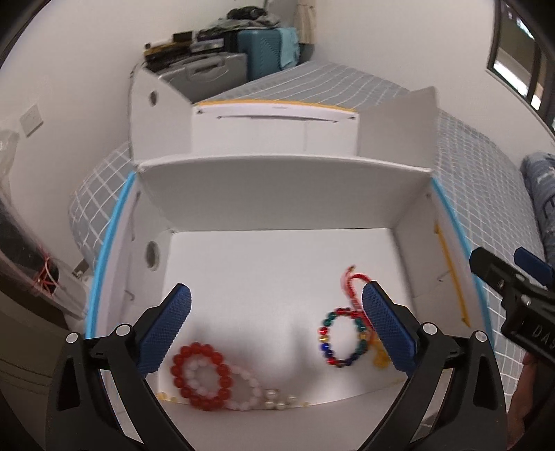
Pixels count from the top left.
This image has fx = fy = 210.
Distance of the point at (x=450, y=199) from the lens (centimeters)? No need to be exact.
39 cm
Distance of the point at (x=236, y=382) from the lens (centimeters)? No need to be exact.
18 cm
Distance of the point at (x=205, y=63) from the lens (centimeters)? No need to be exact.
58 cm
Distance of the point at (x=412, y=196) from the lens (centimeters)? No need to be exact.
24 cm
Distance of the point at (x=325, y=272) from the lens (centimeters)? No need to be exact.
25 cm
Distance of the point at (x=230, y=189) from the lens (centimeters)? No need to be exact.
22 cm
